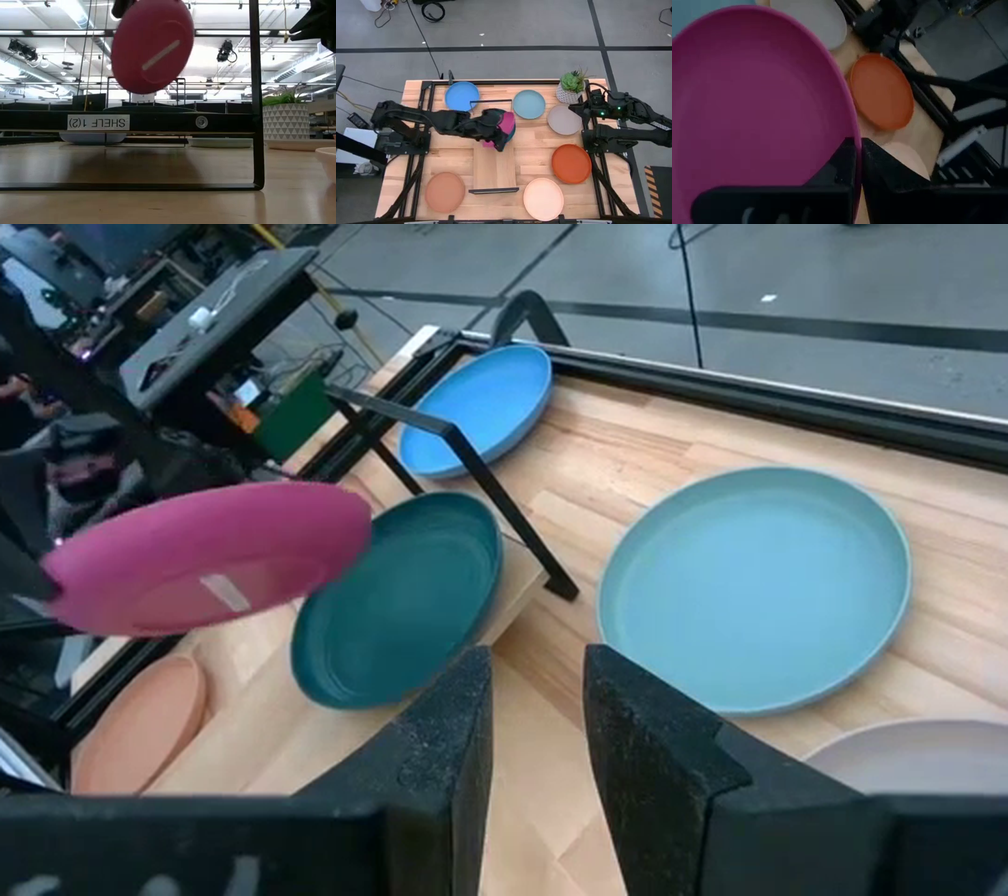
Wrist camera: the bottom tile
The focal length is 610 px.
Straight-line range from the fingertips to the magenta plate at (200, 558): 24.5 cm.
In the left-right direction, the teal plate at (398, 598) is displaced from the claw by 8.4 cm to the left.
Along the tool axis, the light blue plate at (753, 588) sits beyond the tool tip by 26.7 cm.
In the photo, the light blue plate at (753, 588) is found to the right of the gripper.
